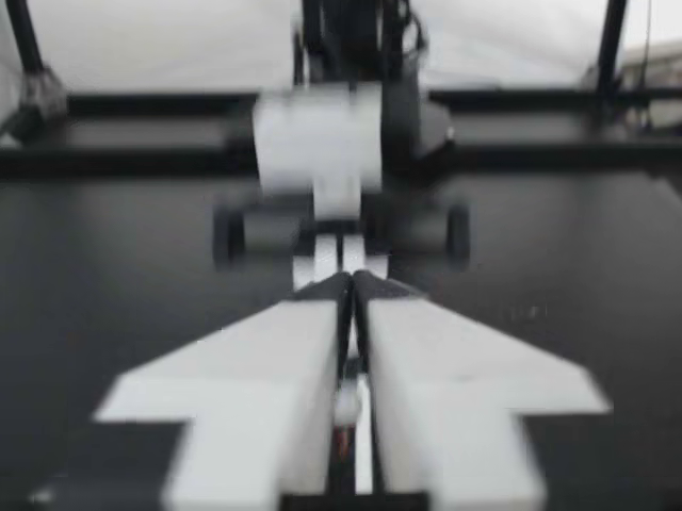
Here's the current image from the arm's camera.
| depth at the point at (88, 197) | 70.6 centimetres |
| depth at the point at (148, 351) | 50.6 centimetres |
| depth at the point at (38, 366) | 49.5 centimetres |
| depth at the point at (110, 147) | 76.3 centimetres |
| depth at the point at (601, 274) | 57.3 centimetres |
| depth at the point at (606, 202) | 67.2 centimetres |
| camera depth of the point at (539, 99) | 88.3 centimetres |
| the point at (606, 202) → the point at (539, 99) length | 26.0 centimetres |
